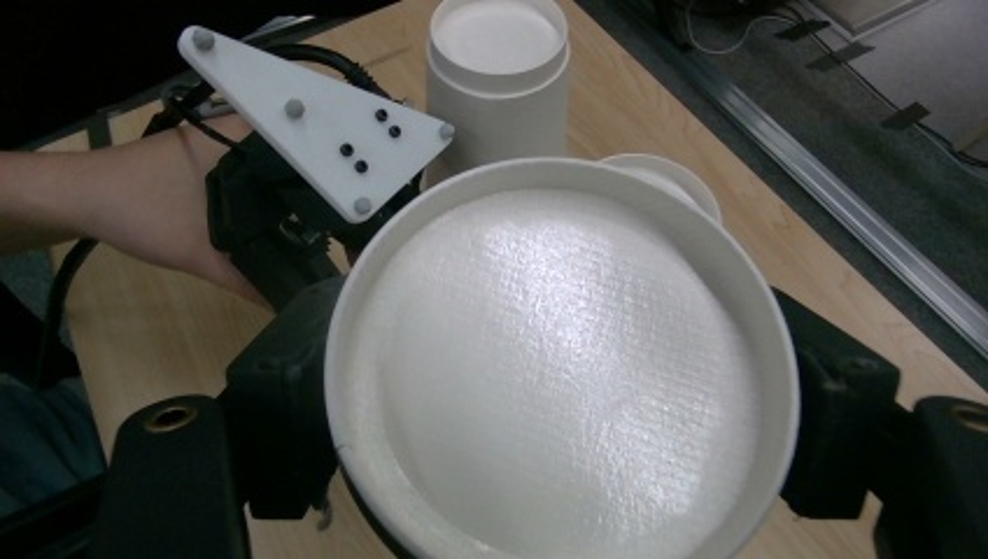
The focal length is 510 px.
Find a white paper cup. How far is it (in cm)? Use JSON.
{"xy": [499, 43], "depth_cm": 21.9}
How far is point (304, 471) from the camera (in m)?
0.072
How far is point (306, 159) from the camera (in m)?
0.157
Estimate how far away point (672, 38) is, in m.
1.500
